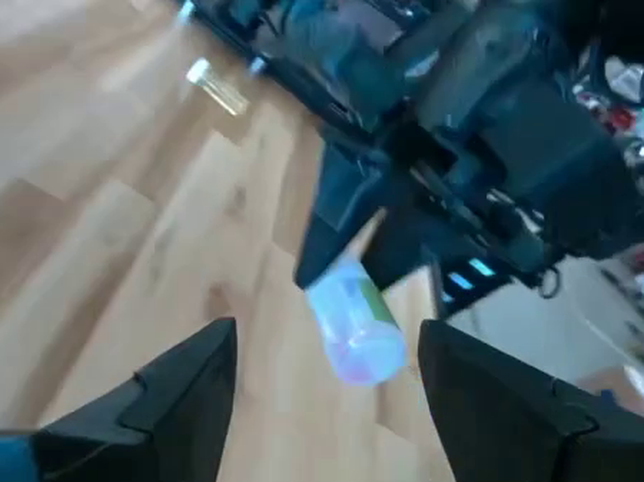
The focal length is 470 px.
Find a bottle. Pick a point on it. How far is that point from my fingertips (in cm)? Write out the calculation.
Where the fingertips would meet: at (337, 342), depth ≈ 11.0 cm
Bottle: at (359, 331), depth ≈ 20.7 cm
Forward = object depth − fingertip depth = 20.7 − 11.0 = 9.7 cm
Right of the fingertips ≈ 1.9 cm
Down from the fingertips ≈ 1.2 cm
Distance = √(forward² + right² + down²) = √(9.7² + 1.9² + 1.2²) = 10.0 cm
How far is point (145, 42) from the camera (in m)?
0.479
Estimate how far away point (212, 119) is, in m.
0.479
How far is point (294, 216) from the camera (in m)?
0.474
